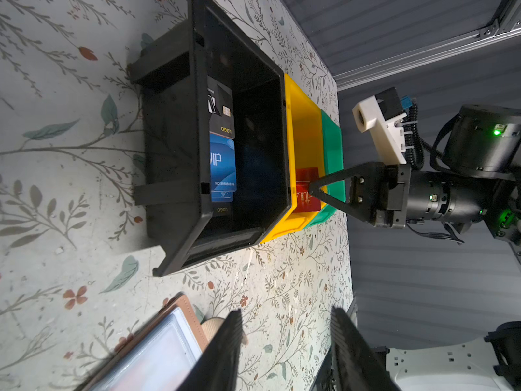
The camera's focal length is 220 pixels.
Tapping the black bin located at <173, 223> on its right edge sends it which way, away from the centre or toward the centre of the image?
(A) away from the centre
(B) toward the centre
A
To get the black bin located at <173, 223> more centred, should the arm rotate the camera a bit right?
(A) no
(B) yes
A
